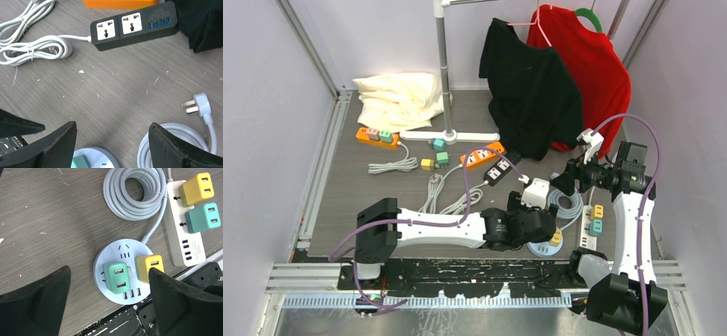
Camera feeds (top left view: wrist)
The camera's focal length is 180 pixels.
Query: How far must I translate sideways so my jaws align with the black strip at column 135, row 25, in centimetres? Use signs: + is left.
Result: -4.0
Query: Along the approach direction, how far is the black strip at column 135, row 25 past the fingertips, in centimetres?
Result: 23.3
